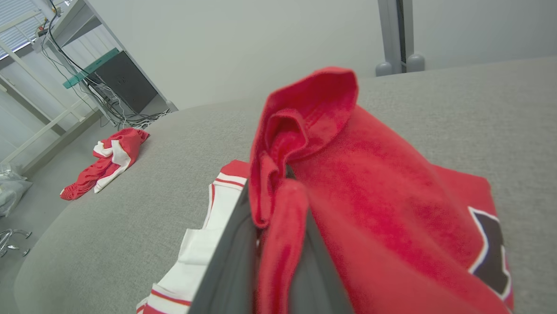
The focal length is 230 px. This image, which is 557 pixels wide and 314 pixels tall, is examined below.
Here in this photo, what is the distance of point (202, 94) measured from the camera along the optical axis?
0.94 meters

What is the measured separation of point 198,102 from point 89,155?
1438 millimetres

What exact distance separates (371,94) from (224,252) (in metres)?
0.29

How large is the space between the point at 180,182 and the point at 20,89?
3049 millimetres

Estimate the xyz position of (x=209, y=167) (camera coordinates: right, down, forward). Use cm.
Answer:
(-9.6, 1.5, 31.5)

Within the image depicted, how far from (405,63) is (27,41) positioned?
3.25 m

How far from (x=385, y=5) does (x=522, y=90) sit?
365 millimetres

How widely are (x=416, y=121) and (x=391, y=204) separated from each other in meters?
0.15

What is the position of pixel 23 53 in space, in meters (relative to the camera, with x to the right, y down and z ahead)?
(-2.485, -1.007, 2.045)

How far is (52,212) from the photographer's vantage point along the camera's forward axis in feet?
4.48

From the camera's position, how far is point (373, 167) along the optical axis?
12.6cm

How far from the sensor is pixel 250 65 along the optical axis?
72.8 centimetres

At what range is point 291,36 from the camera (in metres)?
0.60

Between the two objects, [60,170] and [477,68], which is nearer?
[477,68]

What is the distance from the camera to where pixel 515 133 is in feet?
0.60

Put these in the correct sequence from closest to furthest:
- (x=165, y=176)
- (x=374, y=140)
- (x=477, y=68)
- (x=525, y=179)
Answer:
(x=374, y=140)
(x=525, y=179)
(x=477, y=68)
(x=165, y=176)

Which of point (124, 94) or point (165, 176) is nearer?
point (165, 176)

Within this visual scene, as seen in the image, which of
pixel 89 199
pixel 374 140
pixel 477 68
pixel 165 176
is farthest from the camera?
pixel 89 199

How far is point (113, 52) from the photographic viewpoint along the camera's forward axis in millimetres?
1853

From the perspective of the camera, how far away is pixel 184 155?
0.37 m

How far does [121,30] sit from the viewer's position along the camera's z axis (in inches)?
33.37

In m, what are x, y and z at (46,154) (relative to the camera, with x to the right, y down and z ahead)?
(-2.340, -0.029, 2.181)

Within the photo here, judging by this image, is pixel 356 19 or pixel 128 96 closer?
pixel 356 19
